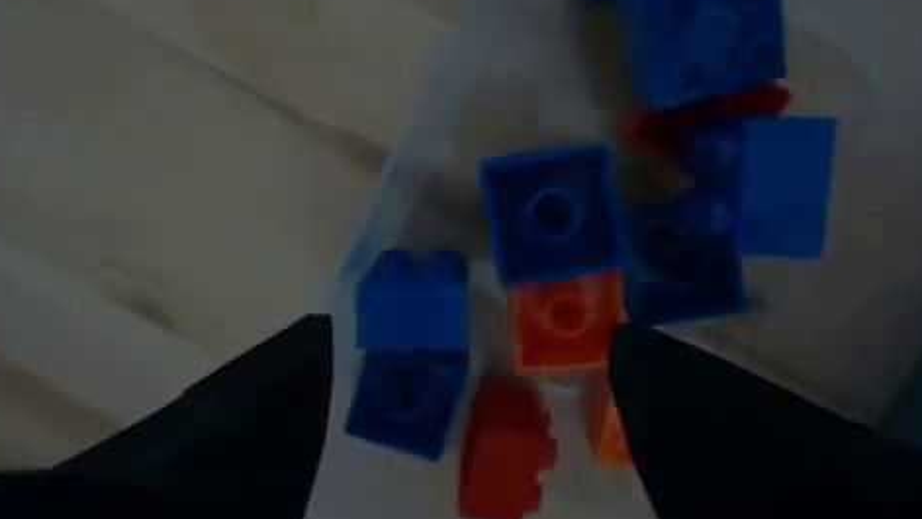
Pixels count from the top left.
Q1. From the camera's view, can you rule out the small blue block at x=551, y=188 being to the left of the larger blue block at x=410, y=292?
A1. yes

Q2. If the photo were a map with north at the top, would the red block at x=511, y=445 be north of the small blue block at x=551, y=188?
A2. no

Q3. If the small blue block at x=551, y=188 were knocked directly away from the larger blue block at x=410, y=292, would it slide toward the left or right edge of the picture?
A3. right

